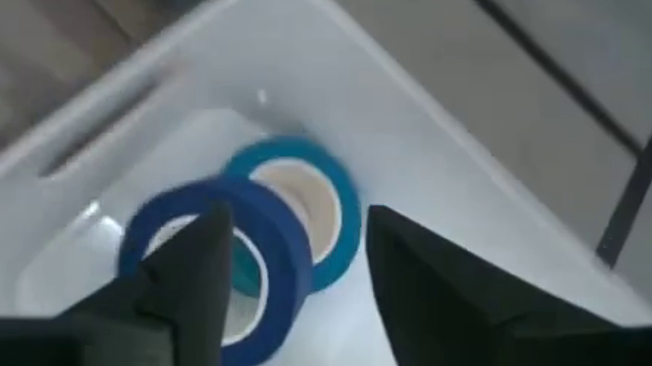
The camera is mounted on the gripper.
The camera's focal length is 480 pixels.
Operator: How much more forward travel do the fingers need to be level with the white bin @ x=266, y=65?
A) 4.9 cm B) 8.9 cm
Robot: B
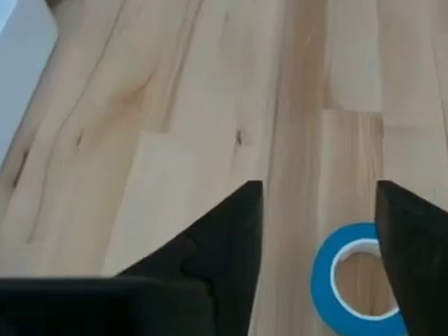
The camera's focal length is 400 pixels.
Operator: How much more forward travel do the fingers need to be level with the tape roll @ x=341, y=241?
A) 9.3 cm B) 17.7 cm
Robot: A
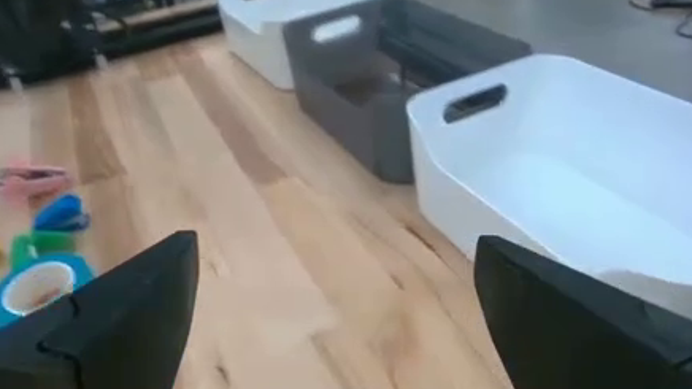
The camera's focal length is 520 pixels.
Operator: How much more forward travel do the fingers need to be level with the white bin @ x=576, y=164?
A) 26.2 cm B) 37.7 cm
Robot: A
